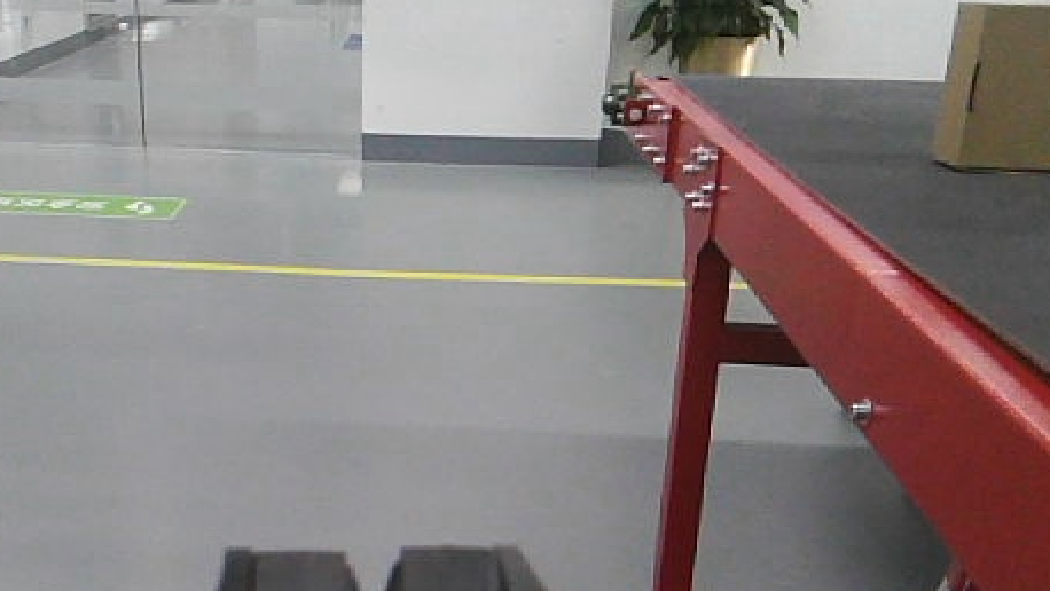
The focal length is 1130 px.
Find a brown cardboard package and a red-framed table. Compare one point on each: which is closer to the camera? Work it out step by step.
Brown cardboard package: at (1023, 85), depth: about 94.8 cm
Red-framed table: at (828, 303), depth: about 81.1 cm
Compare the depths: 81.1 < 94.8
Closer: red-framed table
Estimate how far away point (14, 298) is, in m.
2.876
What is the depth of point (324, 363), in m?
2.505
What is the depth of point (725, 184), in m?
1.039
